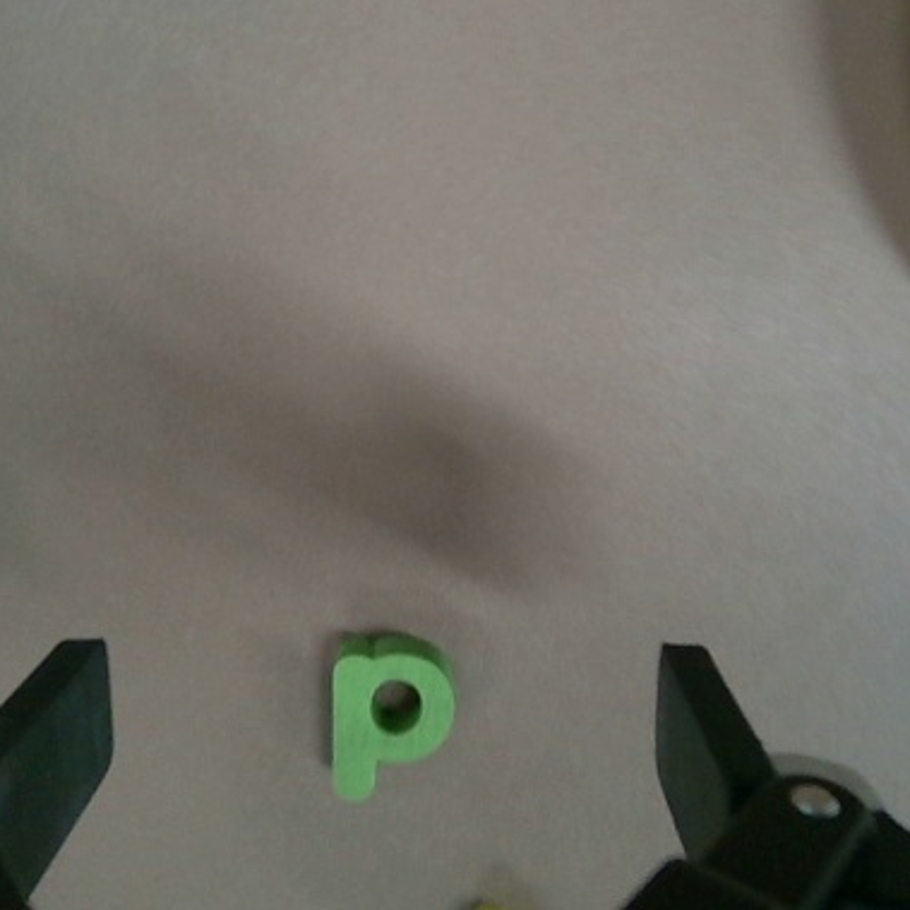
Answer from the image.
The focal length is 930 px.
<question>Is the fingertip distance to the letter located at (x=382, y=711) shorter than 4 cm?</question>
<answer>yes</answer>
